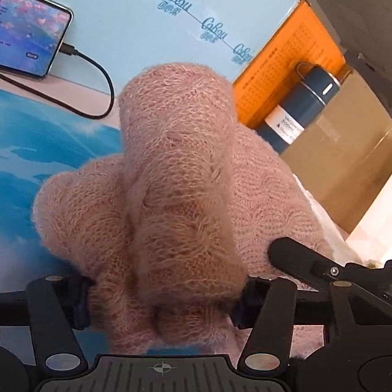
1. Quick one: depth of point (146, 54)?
around 37.0 cm
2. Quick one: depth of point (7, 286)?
around 12.6 cm
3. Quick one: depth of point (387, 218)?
around 65.9 cm
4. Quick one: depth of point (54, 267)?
around 15.5 cm
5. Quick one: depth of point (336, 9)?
around 437.5 cm
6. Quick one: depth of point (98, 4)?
around 28.1 cm
